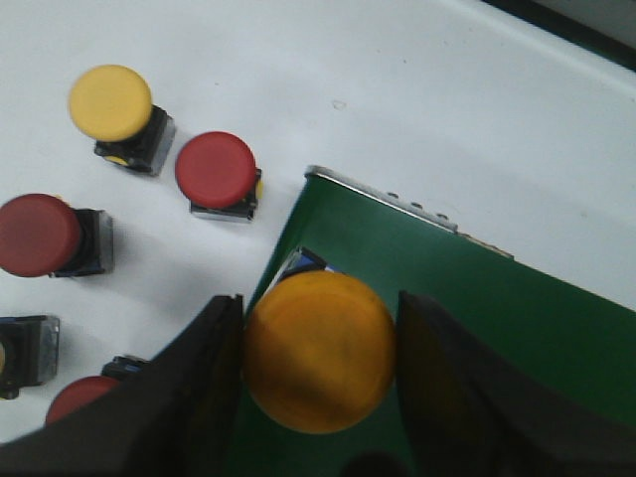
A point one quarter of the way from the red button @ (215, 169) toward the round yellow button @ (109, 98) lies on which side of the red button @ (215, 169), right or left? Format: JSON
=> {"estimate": "left"}
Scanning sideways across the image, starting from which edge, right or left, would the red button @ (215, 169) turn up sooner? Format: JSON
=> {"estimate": "left"}
